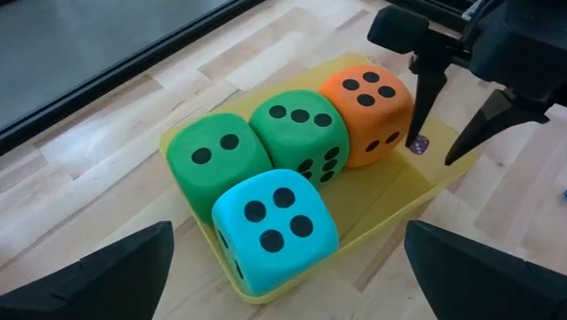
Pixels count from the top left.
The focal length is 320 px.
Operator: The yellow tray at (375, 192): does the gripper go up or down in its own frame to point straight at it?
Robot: Down.
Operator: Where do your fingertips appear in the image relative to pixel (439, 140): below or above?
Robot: Below.
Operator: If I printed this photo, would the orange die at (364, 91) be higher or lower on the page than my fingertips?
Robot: Higher.
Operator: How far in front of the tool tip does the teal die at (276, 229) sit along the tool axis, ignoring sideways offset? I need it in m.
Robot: About 0.111m.
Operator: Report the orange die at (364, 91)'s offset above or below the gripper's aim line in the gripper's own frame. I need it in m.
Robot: 0.025m up.
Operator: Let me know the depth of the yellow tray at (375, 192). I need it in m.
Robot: About 0.350m.
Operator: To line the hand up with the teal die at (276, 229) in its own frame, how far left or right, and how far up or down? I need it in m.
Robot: 0.001m to the left; 0.061m down.
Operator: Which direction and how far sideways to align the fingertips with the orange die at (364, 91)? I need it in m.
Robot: 0.090m to the right.
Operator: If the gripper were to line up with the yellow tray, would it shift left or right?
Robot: Right.
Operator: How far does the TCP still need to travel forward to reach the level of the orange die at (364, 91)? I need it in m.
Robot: About 0.231m.
